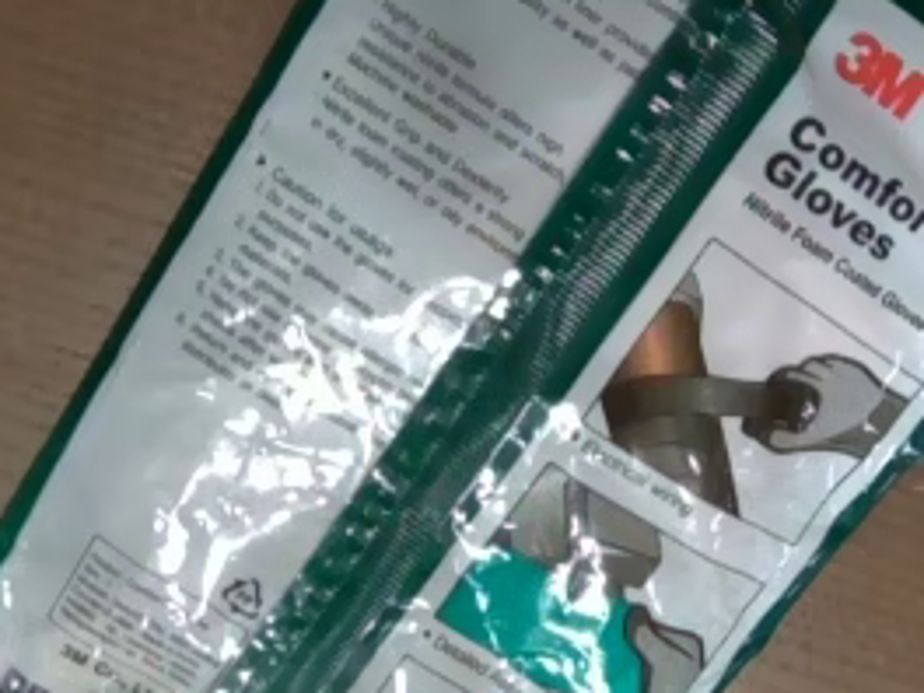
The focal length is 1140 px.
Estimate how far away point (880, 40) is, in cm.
18.0
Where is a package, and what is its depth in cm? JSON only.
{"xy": [799, 1], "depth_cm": 17.9}
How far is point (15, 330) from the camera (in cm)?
21.4
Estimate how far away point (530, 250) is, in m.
0.189
